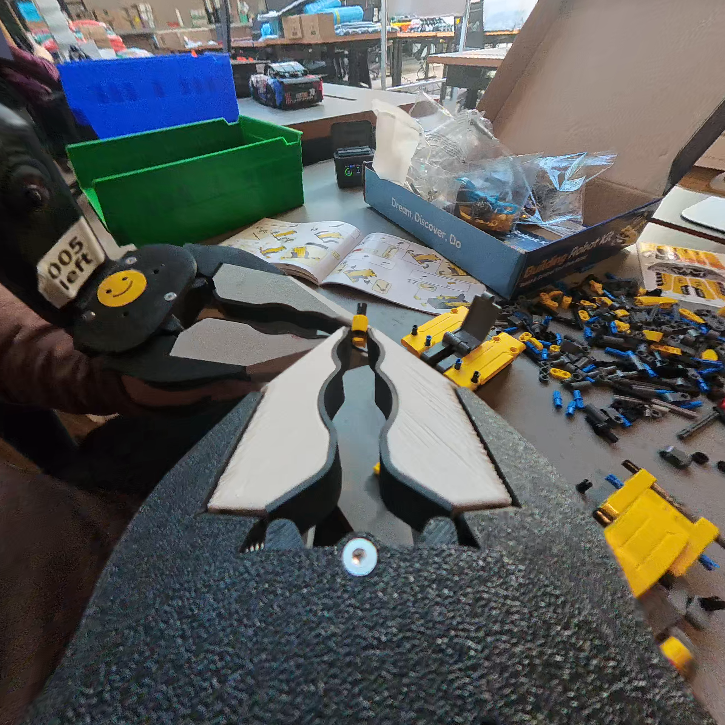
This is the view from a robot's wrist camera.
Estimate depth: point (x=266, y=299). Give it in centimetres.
Roughly 16.6 cm.

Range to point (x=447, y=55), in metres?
Around 1.901 m.

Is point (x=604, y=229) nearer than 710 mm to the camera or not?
yes

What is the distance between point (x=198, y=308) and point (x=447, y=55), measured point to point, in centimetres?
roughly 263.0 cm

